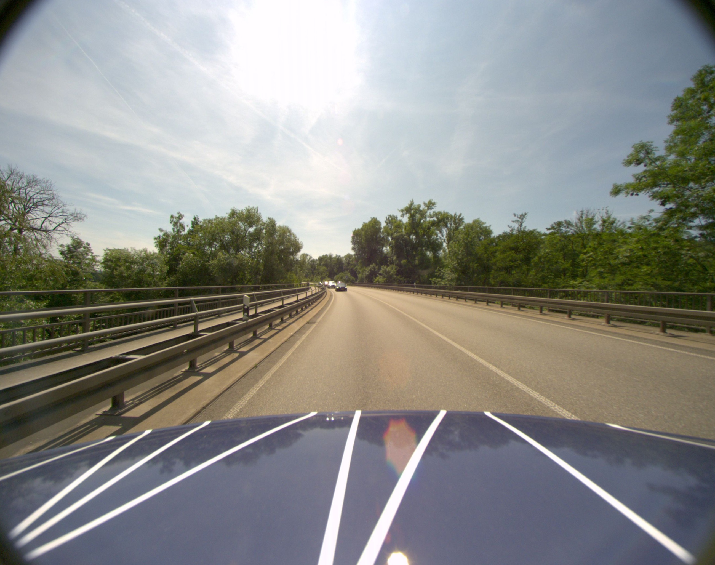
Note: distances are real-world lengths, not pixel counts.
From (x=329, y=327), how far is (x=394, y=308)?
21.2 ft

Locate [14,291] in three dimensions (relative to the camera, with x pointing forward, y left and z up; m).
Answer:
(7.29, 9.99, -0.17)

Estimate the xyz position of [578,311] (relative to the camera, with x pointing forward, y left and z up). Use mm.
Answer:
(8136, -7122, -840)

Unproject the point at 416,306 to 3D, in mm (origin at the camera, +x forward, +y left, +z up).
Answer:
(15892, -3630, -1332)

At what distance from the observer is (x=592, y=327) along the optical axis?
7755 mm

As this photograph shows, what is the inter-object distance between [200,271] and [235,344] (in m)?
32.8

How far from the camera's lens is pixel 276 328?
874 centimetres

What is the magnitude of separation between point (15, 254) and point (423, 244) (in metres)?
77.9

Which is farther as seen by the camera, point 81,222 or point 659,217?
point 81,222

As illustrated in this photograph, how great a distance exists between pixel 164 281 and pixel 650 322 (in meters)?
41.9

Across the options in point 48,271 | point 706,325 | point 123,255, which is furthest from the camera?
point 123,255

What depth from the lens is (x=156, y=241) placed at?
38841 mm

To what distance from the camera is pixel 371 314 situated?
500 inches

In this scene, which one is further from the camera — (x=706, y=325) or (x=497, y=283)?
(x=497, y=283)

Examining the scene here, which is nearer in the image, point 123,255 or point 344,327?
point 344,327

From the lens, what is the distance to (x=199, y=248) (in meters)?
33.2

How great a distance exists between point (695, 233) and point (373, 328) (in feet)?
55.3

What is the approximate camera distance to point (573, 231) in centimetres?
4806

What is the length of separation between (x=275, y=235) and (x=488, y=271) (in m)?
37.0

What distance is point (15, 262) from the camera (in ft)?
28.0

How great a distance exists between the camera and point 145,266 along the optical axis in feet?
97.3

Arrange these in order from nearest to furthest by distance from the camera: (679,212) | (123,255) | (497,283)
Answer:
(679,212), (123,255), (497,283)

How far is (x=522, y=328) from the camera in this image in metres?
8.24
